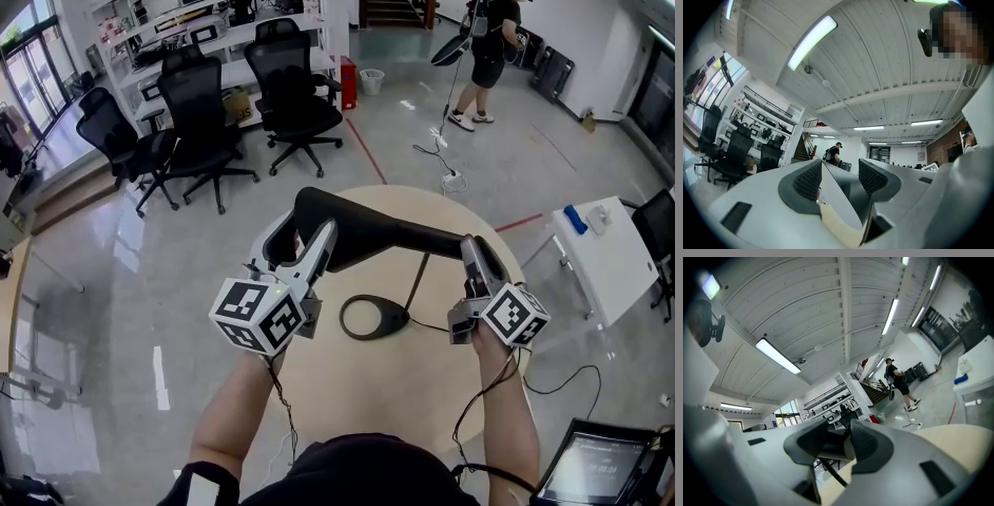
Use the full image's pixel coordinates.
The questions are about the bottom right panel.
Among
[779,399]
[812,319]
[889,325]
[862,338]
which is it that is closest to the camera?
[812,319]

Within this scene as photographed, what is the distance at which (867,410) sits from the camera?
2.45m

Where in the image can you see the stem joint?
(828, 440)

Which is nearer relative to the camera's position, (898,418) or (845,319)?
(845,319)

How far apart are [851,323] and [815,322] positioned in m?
1.00

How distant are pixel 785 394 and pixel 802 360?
220.8 centimetres

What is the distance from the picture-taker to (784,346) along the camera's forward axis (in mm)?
1293

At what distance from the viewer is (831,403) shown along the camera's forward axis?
250.3cm

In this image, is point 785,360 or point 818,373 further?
point 818,373

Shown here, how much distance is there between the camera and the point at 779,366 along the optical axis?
55.00 inches

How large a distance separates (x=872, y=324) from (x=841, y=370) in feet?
6.78

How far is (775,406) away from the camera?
2.79 metres

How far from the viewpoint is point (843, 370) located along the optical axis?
308.8 centimetres

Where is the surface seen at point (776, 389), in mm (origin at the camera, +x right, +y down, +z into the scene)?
(-2310, 195, 2153)

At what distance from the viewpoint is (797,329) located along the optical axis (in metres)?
1.15

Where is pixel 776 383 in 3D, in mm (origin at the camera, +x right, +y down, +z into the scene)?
(-2075, -16, 1982)

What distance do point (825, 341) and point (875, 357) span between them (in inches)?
135.67

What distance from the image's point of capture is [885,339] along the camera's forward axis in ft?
9.09
